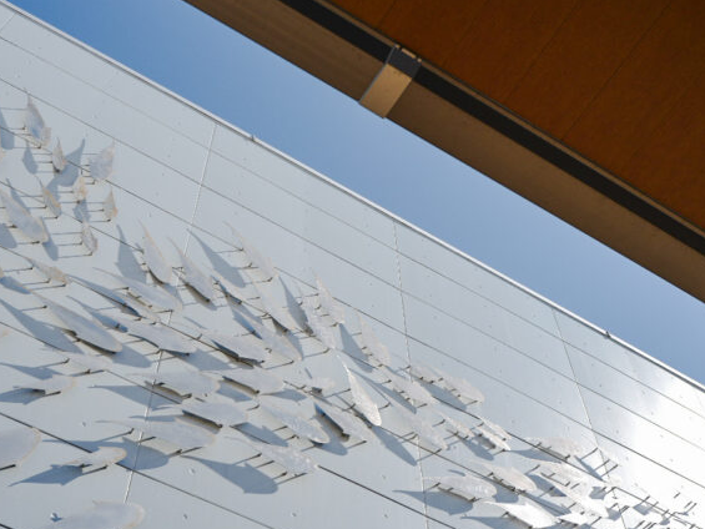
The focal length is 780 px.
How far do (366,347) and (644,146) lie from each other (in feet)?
11.9

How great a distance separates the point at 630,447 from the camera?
7292mm

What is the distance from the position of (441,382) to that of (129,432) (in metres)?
2.98

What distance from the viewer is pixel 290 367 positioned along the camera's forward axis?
5246 mm

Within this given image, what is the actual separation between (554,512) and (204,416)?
9.46 feet

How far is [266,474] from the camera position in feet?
14.3

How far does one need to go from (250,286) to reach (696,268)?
343 centimetres

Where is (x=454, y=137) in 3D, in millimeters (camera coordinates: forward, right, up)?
(2834, 365, 454)

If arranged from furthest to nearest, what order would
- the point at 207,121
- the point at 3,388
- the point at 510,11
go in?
the point at 207,121 > the point at 3,388 > the point at 510,11

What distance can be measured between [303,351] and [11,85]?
310 cm

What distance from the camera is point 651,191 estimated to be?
9.16 feet

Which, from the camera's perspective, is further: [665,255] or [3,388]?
[3,388]

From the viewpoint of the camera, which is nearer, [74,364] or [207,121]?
[74,364]

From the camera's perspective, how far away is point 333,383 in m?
5.38

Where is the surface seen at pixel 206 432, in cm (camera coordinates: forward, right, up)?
(428, -81, -94)

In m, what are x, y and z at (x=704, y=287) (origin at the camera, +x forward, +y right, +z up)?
(3.06, 1.34, -0.09)

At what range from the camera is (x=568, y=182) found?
2.86 m

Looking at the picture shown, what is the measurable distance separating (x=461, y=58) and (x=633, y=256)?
3.46 ft

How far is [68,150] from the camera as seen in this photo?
5.75m

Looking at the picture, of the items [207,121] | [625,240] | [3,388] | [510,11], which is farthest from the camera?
[207,121]

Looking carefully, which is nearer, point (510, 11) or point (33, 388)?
point (510, 11)

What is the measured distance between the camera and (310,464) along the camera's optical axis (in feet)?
15.2

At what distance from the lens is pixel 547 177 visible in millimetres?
2874
